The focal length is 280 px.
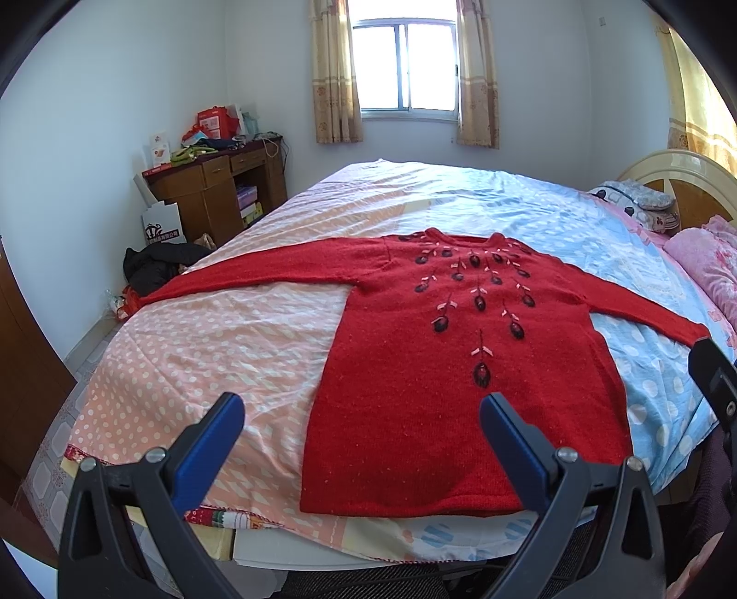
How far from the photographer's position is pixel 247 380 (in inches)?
10.51

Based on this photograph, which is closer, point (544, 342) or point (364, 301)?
point (544, 342)

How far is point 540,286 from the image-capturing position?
0.375 m

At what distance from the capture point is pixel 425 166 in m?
1.277

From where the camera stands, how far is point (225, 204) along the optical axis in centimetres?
157.8

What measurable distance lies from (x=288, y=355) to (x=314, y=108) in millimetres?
2281

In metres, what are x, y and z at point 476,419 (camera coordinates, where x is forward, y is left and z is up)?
(0.226, -0.106, -0.094)

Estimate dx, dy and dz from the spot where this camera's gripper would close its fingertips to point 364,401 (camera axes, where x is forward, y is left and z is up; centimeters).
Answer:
(12.2, -0.5, -4.5)

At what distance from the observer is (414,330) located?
316mm

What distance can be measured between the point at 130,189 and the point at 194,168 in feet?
1.652

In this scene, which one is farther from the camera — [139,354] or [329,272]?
[329,272]

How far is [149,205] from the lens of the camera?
1.393 meters

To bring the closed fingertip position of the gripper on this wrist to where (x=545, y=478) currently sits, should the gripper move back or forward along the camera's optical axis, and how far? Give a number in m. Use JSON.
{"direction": "back", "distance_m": 0.074}

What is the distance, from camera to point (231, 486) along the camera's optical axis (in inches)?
8.00

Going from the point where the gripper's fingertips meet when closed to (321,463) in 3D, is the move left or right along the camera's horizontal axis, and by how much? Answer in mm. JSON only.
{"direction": "left", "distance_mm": 31}

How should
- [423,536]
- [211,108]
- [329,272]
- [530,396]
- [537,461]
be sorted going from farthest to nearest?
[211,108], [329,272], [530,396], [423,536], [537,461]

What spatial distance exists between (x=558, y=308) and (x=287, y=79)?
101.52 inches

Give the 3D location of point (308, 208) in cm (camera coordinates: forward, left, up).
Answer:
(65.5, 12.5, 26.1)

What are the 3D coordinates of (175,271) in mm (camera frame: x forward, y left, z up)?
(1376, 1064, 251)

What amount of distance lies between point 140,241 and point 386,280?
184.0cm

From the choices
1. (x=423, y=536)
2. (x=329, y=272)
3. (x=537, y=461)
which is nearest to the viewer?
(x=537, y=461)

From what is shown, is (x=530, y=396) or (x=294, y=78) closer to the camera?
(x=530, y=396)

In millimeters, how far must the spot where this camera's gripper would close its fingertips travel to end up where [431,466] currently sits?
130

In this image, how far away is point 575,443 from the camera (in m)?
0.184

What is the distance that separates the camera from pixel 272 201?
2142mm

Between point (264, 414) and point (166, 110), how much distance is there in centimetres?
226.7

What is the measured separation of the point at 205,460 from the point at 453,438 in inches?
8.05
